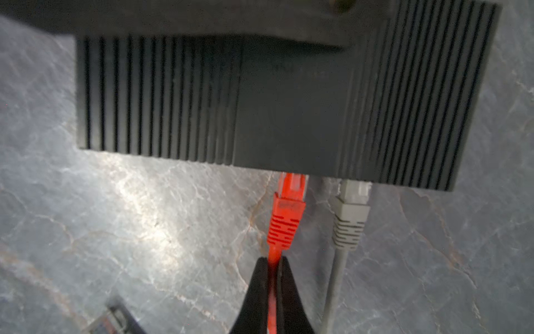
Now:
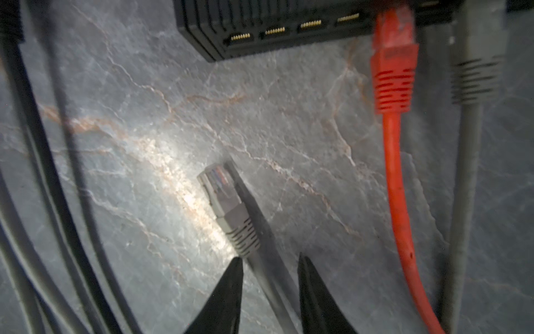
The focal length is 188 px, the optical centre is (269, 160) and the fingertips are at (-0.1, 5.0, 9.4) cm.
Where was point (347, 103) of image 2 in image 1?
[247, 252]
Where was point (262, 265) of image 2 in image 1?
out of view
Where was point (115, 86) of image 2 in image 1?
[3, 211]
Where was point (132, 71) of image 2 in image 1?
[27, 200]
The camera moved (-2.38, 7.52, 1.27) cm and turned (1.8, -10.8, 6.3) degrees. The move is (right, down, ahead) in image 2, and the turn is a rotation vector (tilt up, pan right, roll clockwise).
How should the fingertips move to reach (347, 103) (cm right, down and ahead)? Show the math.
In image 1: (247, 252)
Lens distortion: small
Corrected for the turn = (247, 252) rotated by (-1.8, 10.8, -6.3) degrees = (293, 259)
Disparity in y = 259 - 103 = 156 px
Pixels from centre = 259 - 160 = 99 px
Depth = (focal length × move down - pixels from centre × move ahead) / disparity = (188 × 7.52 - 99 × 1.27) / 156 = (1413.76 - 125.73) / 156 = 1288.03 / 156 = 8.3 cm
Right of the camera ≈ 3.4 cm
Down from the camera ≈ -2.3 cm
Offset = (right, down, depth) - fingertips = (3.4, -2.3, 8.3) - (-0.1, 5.0, 9.4) = (3.5, -7.3, -1.1) cm
Would closing now pinch that exact spot? no
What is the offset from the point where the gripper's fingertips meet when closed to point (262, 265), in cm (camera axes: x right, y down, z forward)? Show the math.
In image 1: out of view, so can't triangulate
Estimated depth ≈ 10.3 cm
Right of the camera ≈ -0.4 cm
Down from the camera ≈ 5.4 cm
Offset = (right, down, depth) - fingertips = (-0.4, 5.4, 10.3) - (-0.1, 5.0, 9.4) = (-0.3, 0.4, 0.9) cm
Would closing now pinch that exact spot? maybe
